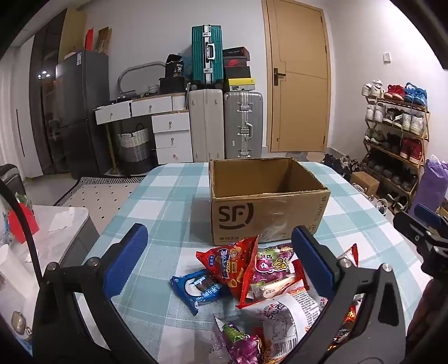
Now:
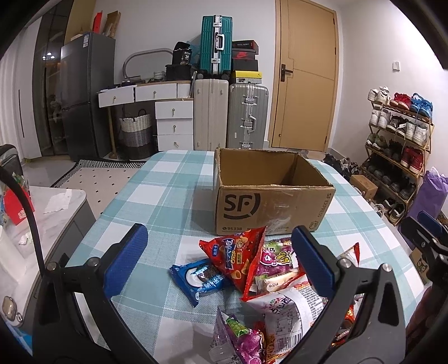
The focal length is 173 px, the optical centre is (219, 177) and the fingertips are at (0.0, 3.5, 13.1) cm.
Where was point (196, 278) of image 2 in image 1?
[195, 288]
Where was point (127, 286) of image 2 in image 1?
[131, 296]
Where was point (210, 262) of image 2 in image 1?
[208, 272]
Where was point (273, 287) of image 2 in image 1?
[269, 293]
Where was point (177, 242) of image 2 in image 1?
[176, 254]
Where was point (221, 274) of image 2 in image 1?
[218, 283]
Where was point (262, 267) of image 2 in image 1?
[259, 274]
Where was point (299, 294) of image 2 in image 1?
[293, 300]
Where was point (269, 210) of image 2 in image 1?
[264, 218]
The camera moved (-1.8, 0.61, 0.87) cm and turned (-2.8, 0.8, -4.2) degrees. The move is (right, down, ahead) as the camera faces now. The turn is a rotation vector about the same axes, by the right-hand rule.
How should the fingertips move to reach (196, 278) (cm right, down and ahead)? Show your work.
Same point in image 1: (195, 288)
Lens distortion: too large to triangulate
Depth by eye ~ 21.6 cm
Right of the camera ~ -3.3 cm
Down from the camera ~ 14.6 cm
From the fingertips = (right, down, depth) - fingertips = (-3.3, 14.6, 21.6) - (0.0, 3.5, 13.1) = (-3.3, 11.1, 8.5) cm
Between the fingers? no
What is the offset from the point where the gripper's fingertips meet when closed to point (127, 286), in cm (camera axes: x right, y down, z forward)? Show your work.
Same point in image 1: (131, 296)
Lens distortion: too large to triangulate
Depth by eye ~ 20.8 cm
Right of the camera ~ -15.0 cm
Down from the camera ~ 17.7 cm
From the fingertips = (right, down, depth) - fingertips = (-15.0, 17.7, 20.8) - (0.0, 3.5, 13.1) = (-15.0, 14.2, 7.7) cm
Between the fingers? no
